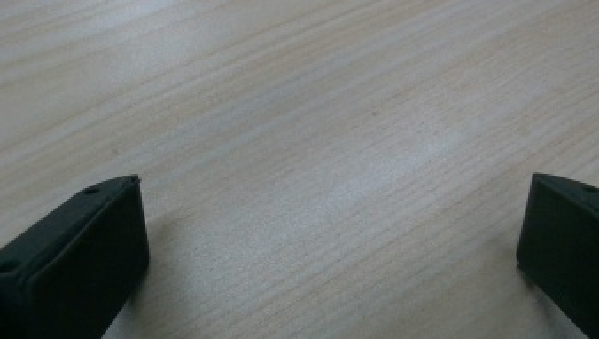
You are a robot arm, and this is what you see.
Is the spot at pixel (273, 295) less than 2 inches out from the lens?
no

Range to the spot at pixel (502, 13)? Answer in inches. Answer in a sentence.
In this image, the depth of the spot at pixel (502, 13) is roughly 5.4 inches.

how far apart the spot at pixel (295, 98) and the spot at pixel (328, 64)
Answer in inches. Answer in a sentence.
The spot at pixel (328, 64) lies at a distance from the spot at pixel (295, 98) of about 0.7 inches.

Camera-to-spot at pixel (295, 98) range? Answer in inches. Answer in a sentence.
The distance between the camera and the spot at pixel (295, 98) comes out to 4.7 inches.

Work out how much farther the spot at pixel (459, 0) lies from the camera than the spot at pixel (195, 261) does. Answer in inches. Answer in a sentence.
The spot at pixel (459, 0) is more remote from the camera than the spot at pixel (195, 261) by 1.7 inches.

